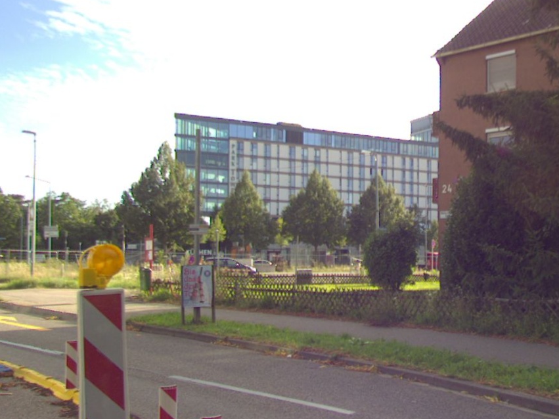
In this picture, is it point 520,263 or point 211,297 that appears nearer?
point 211,297

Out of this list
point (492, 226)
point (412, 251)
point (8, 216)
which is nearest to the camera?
point (8, 216)

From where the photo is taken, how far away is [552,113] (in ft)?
46.0

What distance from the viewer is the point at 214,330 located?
12838 mm

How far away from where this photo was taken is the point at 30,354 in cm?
1061

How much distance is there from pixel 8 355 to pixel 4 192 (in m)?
2.87

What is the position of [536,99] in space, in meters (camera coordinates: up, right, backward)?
(2.36, 5.69, -14.04)

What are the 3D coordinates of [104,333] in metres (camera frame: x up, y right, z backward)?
(-2.46, -3.49, -13.64)

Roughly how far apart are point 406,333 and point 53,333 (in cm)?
719

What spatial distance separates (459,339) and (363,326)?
272 centimetres

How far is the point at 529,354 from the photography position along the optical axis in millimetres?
9279

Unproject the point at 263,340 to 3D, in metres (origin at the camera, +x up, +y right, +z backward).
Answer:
(-2.19, -0.26, -11.25)

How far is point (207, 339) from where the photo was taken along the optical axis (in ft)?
39.8

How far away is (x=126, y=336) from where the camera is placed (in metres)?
13.2

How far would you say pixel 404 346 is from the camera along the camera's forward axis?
372 inches

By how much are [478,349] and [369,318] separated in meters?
4.07

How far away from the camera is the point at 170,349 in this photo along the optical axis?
1111 centimetres

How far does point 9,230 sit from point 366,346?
524 cm

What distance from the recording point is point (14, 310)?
19537mm

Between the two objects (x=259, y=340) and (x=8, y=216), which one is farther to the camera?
(x=259, y=340)

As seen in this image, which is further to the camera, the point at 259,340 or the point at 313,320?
the point at 313,320

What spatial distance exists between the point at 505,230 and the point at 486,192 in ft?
4.35

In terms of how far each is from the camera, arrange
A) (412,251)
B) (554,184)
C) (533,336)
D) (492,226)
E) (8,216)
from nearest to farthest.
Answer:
(8,216) → (533,336) → (554,184) → (492,226) → (412,251)
